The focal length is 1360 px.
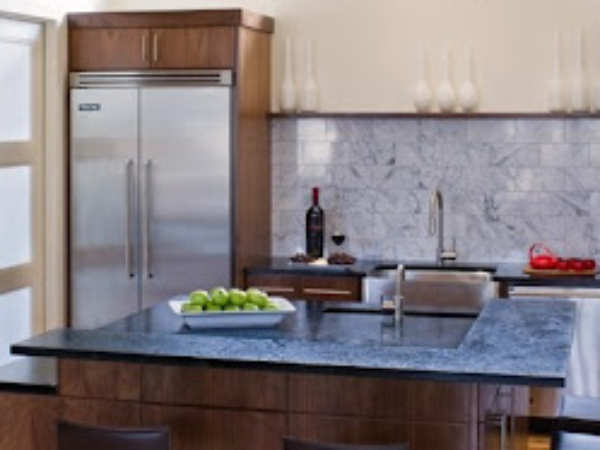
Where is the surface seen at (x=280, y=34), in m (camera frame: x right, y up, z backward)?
(-0.11, 1.10, -7.96)

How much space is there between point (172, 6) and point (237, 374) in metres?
4.39

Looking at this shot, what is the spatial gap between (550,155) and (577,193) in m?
0.26

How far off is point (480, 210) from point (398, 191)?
485 millimetres

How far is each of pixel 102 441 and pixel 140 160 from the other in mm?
3919

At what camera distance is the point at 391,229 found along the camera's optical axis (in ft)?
25.8

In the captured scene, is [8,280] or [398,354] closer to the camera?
[398,354]

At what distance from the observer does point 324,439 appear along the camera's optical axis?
402 centimetres

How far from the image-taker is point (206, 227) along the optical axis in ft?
24.3

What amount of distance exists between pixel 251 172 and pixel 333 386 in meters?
3.67

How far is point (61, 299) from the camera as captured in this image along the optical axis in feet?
24.6

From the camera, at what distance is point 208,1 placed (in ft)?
26.5

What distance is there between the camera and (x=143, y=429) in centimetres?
385

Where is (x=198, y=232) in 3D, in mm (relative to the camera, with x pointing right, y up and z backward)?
(-552, -40, -7413)

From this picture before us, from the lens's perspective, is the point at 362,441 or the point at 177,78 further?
the point at 177,78

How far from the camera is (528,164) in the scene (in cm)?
769

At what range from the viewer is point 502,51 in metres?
7.64

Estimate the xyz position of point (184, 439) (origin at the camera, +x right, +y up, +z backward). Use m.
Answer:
(-0.36, -0.66, -4.17)

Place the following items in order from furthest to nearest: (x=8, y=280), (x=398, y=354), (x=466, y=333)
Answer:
(x=8, y=280) → (x=466, y=333) → (x=398, y=354)

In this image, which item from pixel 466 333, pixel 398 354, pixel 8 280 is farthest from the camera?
pixel 8 280

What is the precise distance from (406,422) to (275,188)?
4207 mm

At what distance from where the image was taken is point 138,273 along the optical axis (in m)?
7.46

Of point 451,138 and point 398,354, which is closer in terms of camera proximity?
point 398,354
